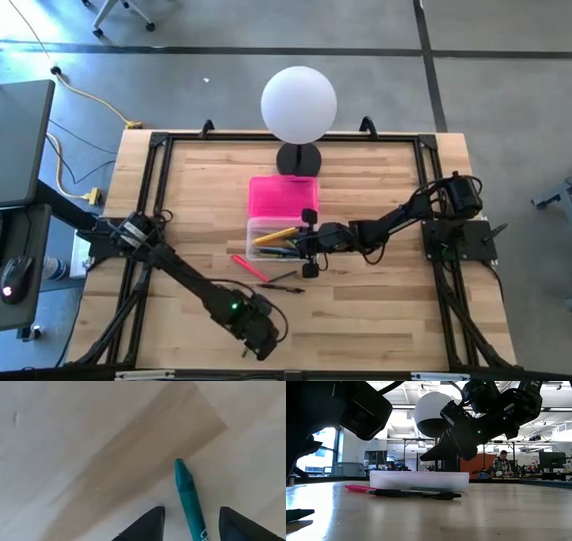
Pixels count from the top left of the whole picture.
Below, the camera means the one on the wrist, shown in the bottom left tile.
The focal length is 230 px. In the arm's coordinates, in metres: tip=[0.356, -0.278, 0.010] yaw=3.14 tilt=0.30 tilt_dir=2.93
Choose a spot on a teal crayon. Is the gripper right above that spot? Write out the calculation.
Teal crayon: at (195, 527)
Going straight down, the gripper lands at: (193, 519)
Offset right in the picture ≈ 0.000 m
Offset up in the picture ≈ -0.002 m
Picture right, in the arm's axes = (cos(yaw), sin(yaw)) = (cos(3.14), sin(3.14)) = (-1.000, 0.002)
Picture up, in the arm's axes = (-sin(yaw), cos(yaw)) = (-0.002, -1.000)
Move = offset right * picture right + offset up * picture up = 0.000 * (-1.000, 0.002) + (-0.002) * (-0.002, -1.000) = (0.000, 0.002) m
Goal = tip + move = (0.356, -0.278) + (0.000, 0.002) = (0.356, -0.276) m
Length of the move = sqrt(0.000^2 + 0.002^2) = 0.002 m
Lined up (within 0.02 m)? 0.002 < 0.02, so yes
